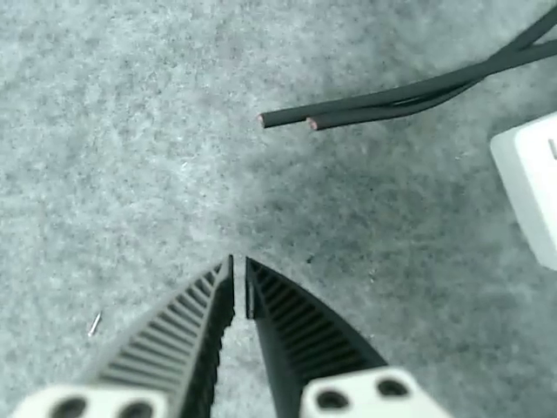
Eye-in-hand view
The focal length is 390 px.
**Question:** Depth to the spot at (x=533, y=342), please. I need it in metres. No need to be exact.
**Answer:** Close to 0.13 metres.

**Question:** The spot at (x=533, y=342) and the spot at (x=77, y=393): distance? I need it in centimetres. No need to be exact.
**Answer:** They're about 13 centimetres apart.

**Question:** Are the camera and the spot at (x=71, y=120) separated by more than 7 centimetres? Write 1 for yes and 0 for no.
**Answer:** 1

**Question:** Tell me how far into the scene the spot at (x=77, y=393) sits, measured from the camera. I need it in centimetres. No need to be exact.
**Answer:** Approximately 7 centimetres.

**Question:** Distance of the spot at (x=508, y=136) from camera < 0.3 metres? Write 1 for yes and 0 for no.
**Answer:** 1

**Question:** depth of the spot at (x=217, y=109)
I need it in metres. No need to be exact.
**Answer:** Depth: 0.13 metres.

